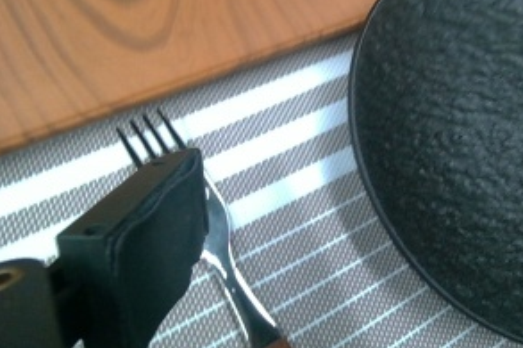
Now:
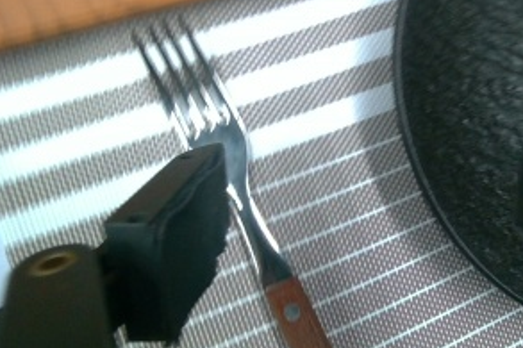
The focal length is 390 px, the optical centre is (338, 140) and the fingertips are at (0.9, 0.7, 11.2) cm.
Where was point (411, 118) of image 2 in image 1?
[372, 174]
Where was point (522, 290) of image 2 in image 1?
[496, 320]
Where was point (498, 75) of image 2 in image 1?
[445, 128]
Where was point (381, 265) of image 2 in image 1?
[364, 316]
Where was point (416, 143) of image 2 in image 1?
[380, 195]
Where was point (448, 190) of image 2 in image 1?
[415, 234]
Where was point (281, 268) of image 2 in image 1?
[269, 331]
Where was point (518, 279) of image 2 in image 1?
[491, 310]
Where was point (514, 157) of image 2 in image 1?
[470, 198]
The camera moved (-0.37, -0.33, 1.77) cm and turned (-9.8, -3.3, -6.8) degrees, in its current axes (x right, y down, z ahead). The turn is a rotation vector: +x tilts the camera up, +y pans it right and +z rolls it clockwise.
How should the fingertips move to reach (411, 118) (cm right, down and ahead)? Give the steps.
Match in image 1: (372, 174)
Lens distortion: small
Corrected for the turn = (372, 174) rotated by (9.8, 3.3, 6.8) degrees = (394, 112)
Parallax in x = 394 − 411 = -17 px
Pixels from centre = 394 − 338 = 56 px
Depth = (focal length × move right − pixels from centre × move ahead) / parallax = (390 × (-0.37) − 56 × 1.77) / (-17) = (-144.3 − 99.12) / (-17) = -243.42 / (-17) = 14.3 cm
Right of the camera = (x − centre x) × depth / focal length = (411 − 338) × 14.3 / 390 = 2.7 cm
Down from the camera = (y − centre y) × depth / focal length = (118 − 140) × 14.3 / 390 = -0.8 cm
Offset = (right, down, depth) − fingertips = (2.7, -0.8, 14.3) − (0.9, 0.7, 11.2) = (1.8, -1.5, 3.1) cm
Between the fingers? no
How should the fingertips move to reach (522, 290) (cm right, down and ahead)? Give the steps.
Match in image 1: (496, 320)
Lens distortion: small
Corrected for the turn = (496, 320) rotated by (9.8, 3.3, 6.8) degrees = (494, 265)
Parallax in x = 494 − 522 = -28 px
Pixels from centre = 494 − 338 = 156 px
Depth = (focal length × move right − pixels from centre × move ahead) / parallax = (390 × (-0.37) − 156 × 1.77) / (-28) = (-144.3 − 276.12) / (-28) = -420.42 / (-28) = 15.0 cm
Right of the camera = (x − centre x) × depth / focal length = (522 − 338) × 15.0 / 390 = 7.1 cm
Down from the camera = (y − centre y) × depth / focal length = (290 − 140) × 15.0 / 390 = 5.8 cm
Offset = (right, down, depth) − fingertips = (7.1, 5.8, 15.0) − (0.9, 0.7, 11.2) = (6.2, 5.1, 3.8) cm
Between the fingers? no
